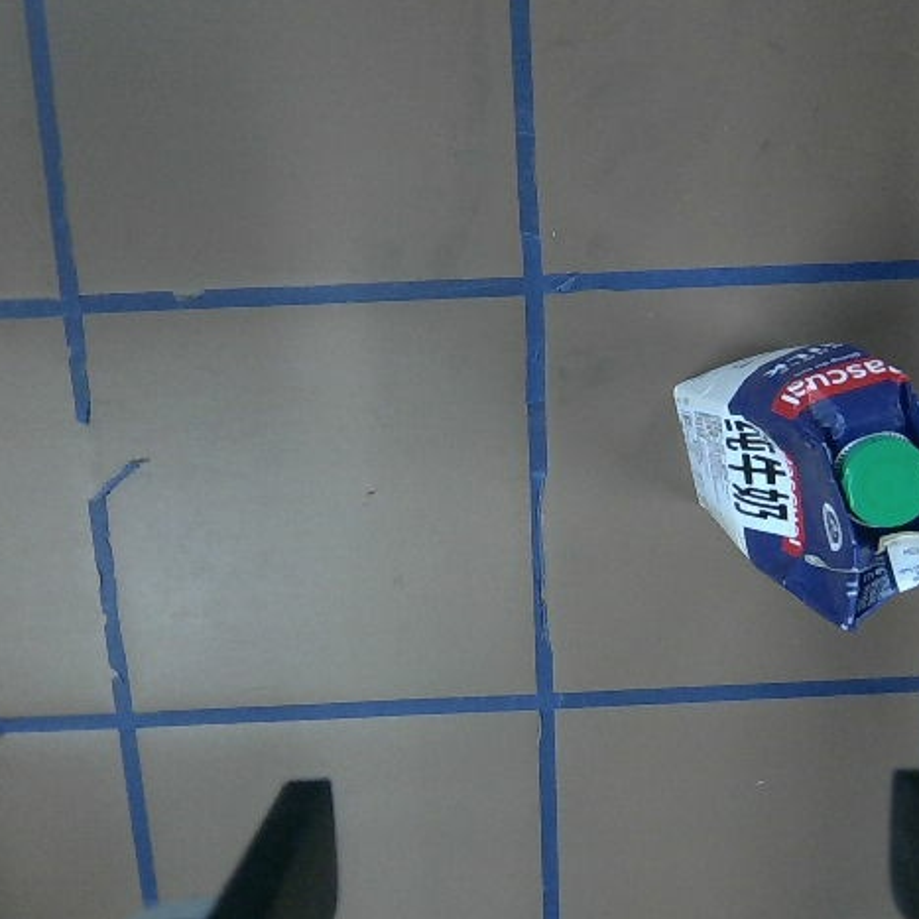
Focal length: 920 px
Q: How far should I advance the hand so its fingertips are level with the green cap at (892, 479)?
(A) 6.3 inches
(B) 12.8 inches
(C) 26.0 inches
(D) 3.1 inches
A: (A) 6.3 inches
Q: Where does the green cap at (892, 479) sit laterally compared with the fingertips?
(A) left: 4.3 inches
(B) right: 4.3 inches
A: (B) right: 4.3 inches
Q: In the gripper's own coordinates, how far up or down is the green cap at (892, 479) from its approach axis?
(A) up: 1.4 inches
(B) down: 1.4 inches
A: (A) up: 1.4 inches
